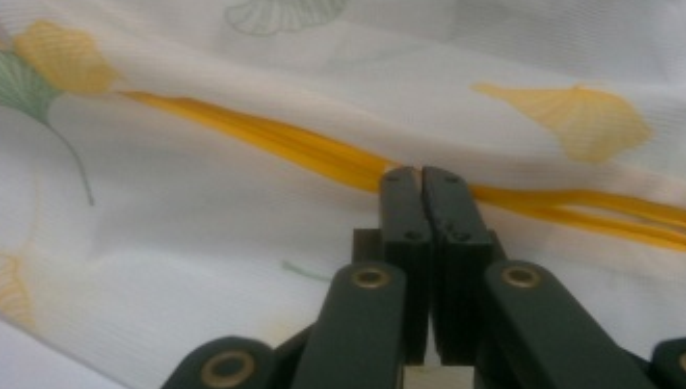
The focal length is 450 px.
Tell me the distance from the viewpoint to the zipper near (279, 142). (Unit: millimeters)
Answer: Around 130 mm.
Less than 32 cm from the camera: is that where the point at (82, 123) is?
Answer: Yes.
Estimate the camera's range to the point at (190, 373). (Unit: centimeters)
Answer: Around 5.7 cm.
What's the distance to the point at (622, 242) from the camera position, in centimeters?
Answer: Around 11.7 cm.
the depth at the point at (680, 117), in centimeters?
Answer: Around 12.7 cm.
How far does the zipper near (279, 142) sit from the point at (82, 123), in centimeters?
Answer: Around 6.7 cm.
